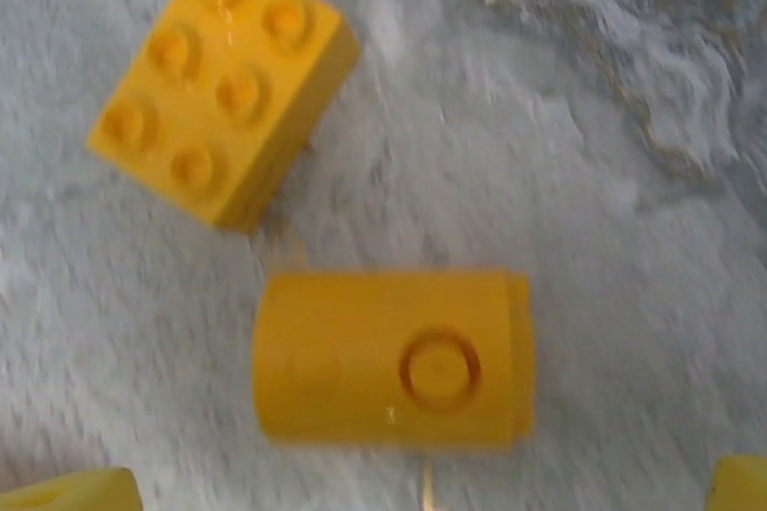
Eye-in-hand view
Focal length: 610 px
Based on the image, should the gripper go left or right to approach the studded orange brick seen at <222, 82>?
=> left
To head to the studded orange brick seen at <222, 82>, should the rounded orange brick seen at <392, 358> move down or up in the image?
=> up
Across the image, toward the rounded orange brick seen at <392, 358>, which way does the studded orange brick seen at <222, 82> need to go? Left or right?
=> right
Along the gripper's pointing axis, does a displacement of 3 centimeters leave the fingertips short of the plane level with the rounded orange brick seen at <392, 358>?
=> no
